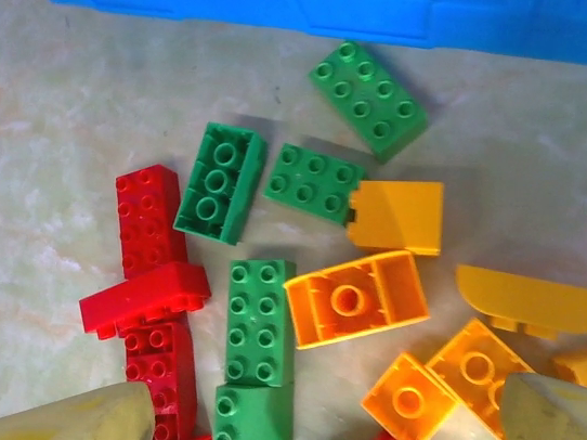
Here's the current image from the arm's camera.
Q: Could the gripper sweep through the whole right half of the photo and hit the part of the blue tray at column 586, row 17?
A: Yes.
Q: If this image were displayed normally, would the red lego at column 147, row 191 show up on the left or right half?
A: Left.
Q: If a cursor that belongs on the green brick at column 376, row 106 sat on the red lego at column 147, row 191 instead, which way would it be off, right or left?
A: Left.
